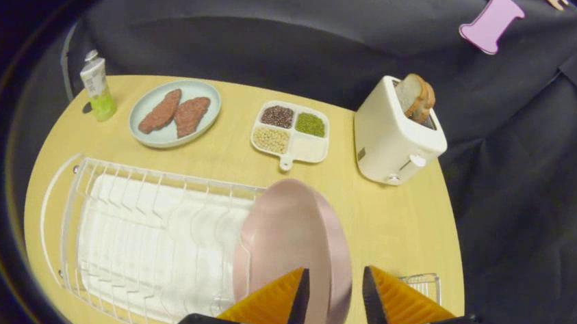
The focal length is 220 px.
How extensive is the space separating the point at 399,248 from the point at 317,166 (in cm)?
26.3

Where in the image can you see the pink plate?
(287,241)

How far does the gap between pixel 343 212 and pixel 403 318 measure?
0.347 metres

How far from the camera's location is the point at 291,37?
0.463 m

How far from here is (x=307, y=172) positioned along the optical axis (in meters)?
0.445

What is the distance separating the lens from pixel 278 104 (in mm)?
535

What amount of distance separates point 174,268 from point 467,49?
2.861ft

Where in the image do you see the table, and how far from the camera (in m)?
(401, 221), 0.411 m

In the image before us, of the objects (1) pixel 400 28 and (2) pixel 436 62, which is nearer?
(1) pixel 400 28

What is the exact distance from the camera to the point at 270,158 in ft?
1.465

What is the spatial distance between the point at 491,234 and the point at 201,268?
951mm

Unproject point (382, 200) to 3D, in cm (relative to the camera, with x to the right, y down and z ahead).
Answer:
(20.1, 9.4, 43.7)

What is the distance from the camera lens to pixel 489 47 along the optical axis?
33.9 centimetres

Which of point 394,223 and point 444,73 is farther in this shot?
point 444,73

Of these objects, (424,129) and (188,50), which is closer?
(424,129)

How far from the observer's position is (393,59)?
1.590 ft

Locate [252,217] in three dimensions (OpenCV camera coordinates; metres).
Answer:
(-0.053, 0.086, 0.298)

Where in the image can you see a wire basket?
[422,284]

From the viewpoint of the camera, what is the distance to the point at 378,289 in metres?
0.096

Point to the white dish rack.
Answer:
(120,234)

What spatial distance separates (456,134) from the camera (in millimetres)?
676
